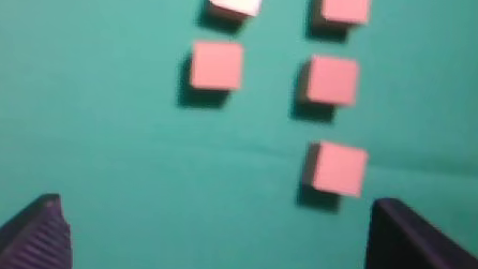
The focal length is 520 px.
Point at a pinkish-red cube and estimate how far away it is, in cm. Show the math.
Location: (333, 170)
Opposite edges: (307, 163), (363, 174)
Size in the image = sqrt((363 - 307)^2 + (174 - 163)^2) = 57 px
Real size: about 3.5 cm
Distance from the camera = focal length * real size / size in the image = 520 * 3.5 / 57 = 31.9 cm
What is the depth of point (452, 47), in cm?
38.5
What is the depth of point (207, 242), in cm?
34.6
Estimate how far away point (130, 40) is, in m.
0.355
